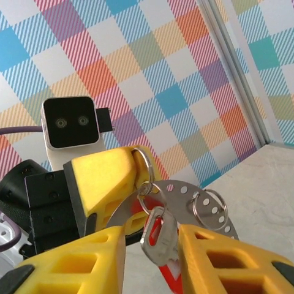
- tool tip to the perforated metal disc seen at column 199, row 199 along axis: 0.032 meters
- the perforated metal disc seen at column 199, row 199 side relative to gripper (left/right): right
